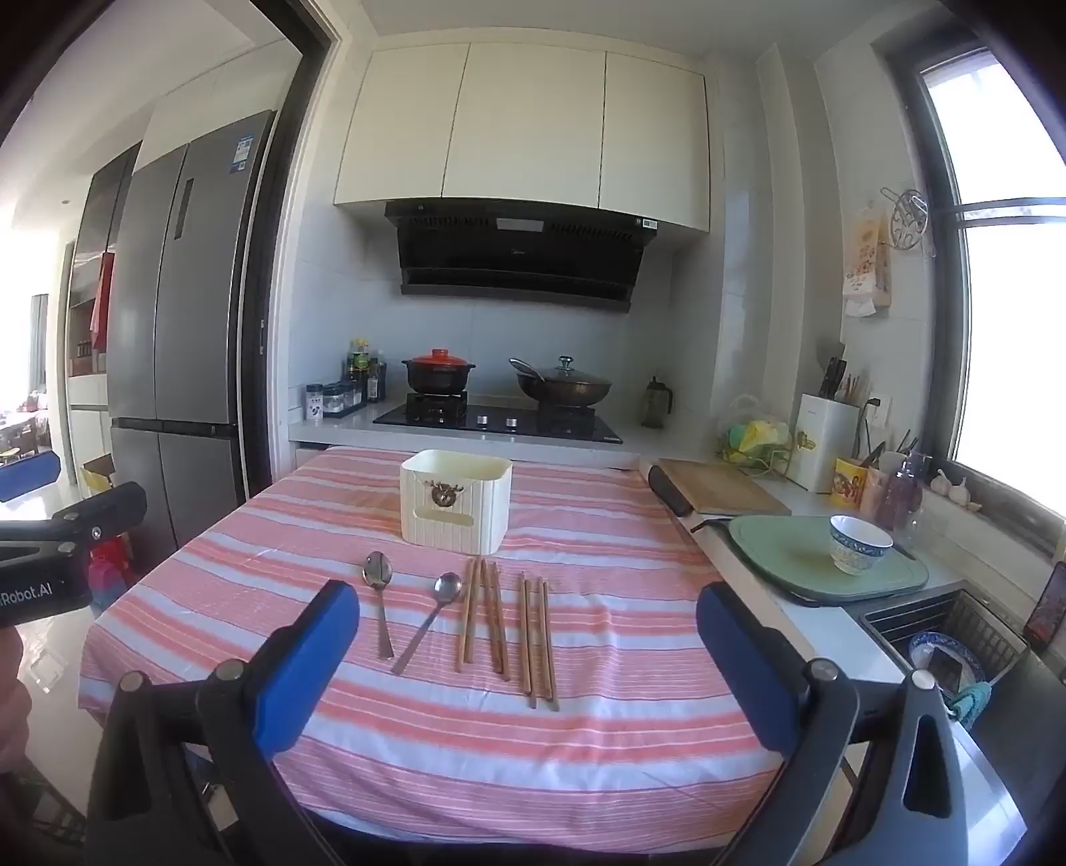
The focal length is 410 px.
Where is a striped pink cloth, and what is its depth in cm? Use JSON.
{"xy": [649, 759], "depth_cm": 28.1}
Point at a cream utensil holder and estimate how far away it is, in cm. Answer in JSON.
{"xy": [453, 497], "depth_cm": 59.9}
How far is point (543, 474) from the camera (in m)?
1.021
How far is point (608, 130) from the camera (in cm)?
101.6
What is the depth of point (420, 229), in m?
1.256
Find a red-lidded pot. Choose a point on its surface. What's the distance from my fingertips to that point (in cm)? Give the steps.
Where the fingertips would meet: pixel (529, 573), depth ≈ 12.9 cm
Red-lidded pot: pixel (438, 371), depth ≈ 128.5 cm
Ahead = object depth - fingertip depth = 128.5 - 12.9 = 115.6 cm
Right of the fingertips ≈ -28.2 cm
Down from the fingertips ≈ -32.4 cm
Total distance = √(ahead² + right² + down²) = √(115.6² + (-28.2)² + (-32.4)²) = 123.3 cm
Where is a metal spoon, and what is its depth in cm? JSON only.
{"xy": [450, 584], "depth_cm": 50.8}
